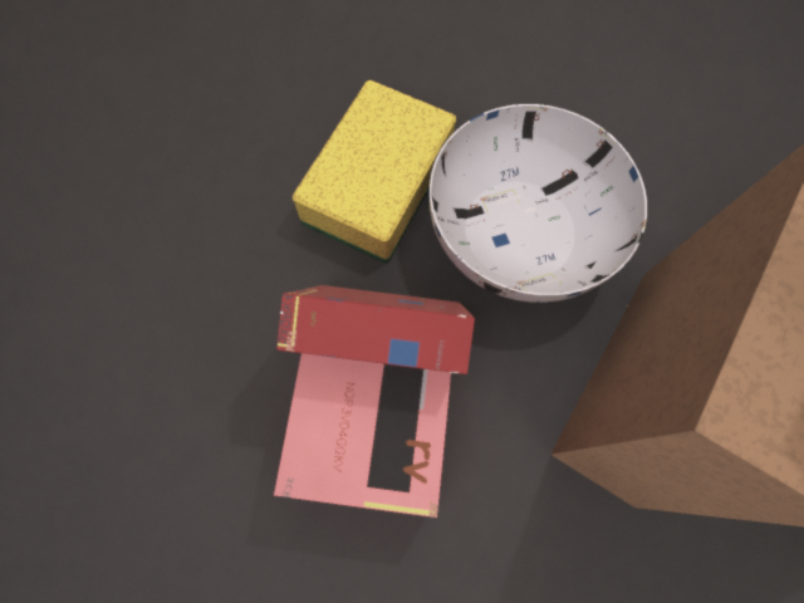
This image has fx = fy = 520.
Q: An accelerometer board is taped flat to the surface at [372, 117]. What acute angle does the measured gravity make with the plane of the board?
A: 90°
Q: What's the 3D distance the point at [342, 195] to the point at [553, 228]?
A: 13.2 cm
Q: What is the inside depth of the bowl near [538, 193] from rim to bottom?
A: 4.3 cm
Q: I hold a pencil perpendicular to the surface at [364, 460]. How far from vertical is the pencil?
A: 0°
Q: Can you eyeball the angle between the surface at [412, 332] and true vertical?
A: 67°
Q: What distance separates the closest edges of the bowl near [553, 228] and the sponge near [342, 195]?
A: 0.6 cm
